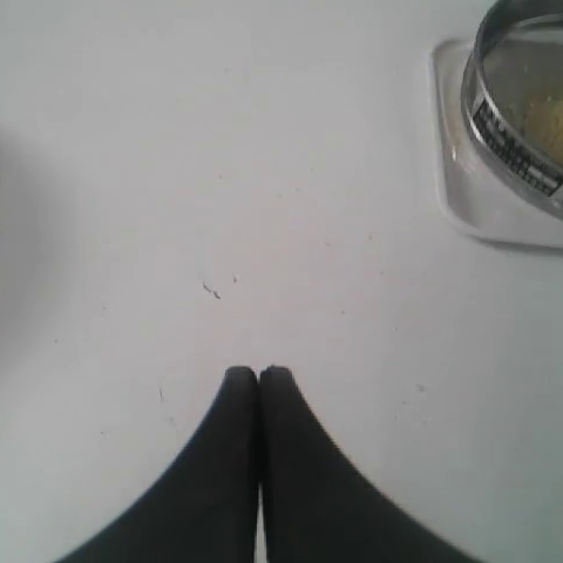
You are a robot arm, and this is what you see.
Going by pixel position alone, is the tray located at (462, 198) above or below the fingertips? In the 2D image, the tray located at (462, 198) is above the fingertips.
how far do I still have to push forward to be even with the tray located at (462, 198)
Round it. Around 29 cm to go.
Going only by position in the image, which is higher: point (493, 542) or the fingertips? In the image, the fingertips appear higher than point (493, 542).
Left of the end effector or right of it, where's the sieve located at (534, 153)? It's right for the sieve located at (534, 153).
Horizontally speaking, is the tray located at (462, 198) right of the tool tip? Yes.
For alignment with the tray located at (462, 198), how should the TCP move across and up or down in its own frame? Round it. You'd move 15 cm right and 3 cm down.
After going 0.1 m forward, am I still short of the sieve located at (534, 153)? Yes.
